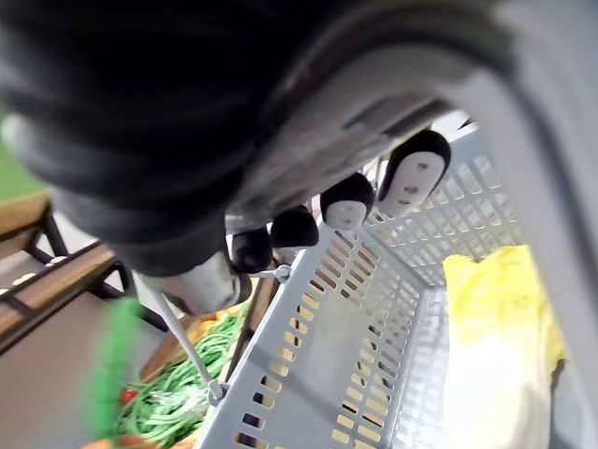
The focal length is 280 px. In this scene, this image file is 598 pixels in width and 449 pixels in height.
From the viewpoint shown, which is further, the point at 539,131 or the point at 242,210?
the point at 242,210

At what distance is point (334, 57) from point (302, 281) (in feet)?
0.77

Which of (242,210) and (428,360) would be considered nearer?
(242,210)

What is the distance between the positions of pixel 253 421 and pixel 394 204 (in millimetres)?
215

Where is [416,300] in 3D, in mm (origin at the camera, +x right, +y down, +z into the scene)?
(141, 92, 342)

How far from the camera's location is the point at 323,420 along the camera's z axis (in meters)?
0.26

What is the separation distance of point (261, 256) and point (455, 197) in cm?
20.3

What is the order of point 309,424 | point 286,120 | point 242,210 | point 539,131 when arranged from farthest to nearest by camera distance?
point 309,424 > point 242,210 > point 286,120 > point 539,131

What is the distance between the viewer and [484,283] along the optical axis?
0.876 feet

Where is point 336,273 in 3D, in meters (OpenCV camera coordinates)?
(0.040, 0.052, 0.299)

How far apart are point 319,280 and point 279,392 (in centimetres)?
10.7

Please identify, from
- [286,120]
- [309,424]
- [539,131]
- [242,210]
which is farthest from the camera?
[309,424]

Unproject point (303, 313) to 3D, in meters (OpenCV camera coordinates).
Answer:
(0.004, 0.087, 0.275)

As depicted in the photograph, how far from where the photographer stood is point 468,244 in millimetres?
291

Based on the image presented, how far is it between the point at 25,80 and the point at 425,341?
35.4 centimetres

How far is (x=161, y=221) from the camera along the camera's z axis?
0.211 ft

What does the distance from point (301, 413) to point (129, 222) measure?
0.26 metres

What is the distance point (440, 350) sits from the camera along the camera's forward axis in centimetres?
29.0

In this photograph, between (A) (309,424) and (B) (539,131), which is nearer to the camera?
(B) (539,131)

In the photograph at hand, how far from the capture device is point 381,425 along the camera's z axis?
0.942 ft

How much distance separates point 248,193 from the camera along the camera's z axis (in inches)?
3.45

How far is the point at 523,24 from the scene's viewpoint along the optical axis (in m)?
0.04

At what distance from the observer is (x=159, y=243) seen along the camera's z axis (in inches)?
2.67
